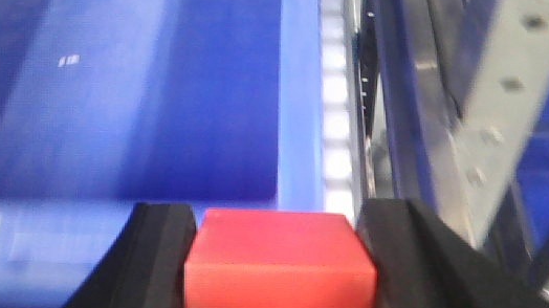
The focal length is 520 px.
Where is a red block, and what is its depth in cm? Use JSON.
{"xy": [281, 282], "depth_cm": 8.8}
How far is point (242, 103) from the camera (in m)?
0.444
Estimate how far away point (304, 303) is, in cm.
8.9
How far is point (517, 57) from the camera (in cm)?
33.2
